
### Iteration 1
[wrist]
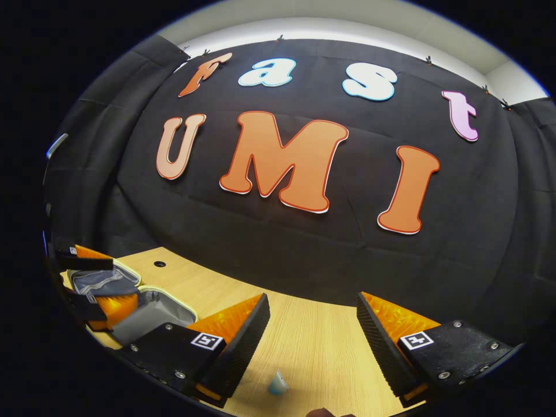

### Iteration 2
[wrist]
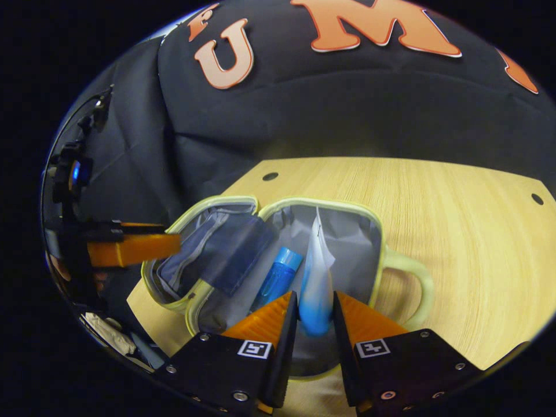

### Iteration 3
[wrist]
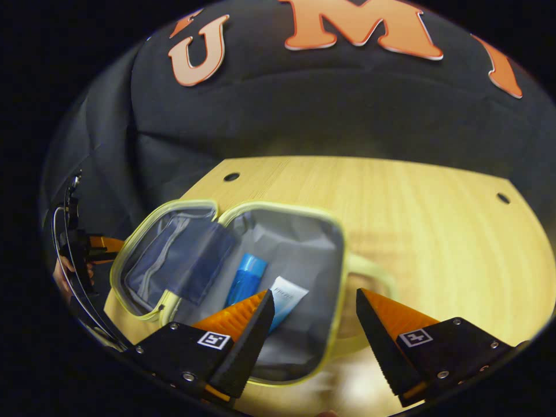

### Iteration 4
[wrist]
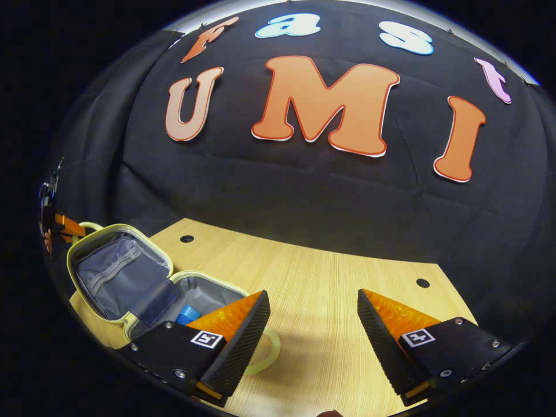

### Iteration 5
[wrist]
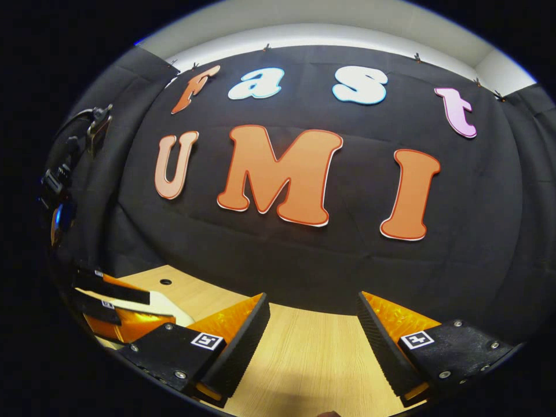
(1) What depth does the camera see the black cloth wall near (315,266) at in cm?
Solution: 50.9
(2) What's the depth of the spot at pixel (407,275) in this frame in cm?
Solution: 43.0
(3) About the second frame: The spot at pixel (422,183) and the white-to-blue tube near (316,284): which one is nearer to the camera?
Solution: white-to-blue tube near (316,284)
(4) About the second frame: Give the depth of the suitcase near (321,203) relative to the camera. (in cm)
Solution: 29.0
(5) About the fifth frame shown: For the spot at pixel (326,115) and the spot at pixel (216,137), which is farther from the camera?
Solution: spot at pixel (216,137)
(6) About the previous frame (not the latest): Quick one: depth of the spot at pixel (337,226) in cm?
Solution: 52.2
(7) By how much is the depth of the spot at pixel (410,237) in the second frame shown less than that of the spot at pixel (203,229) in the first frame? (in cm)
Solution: 37.3
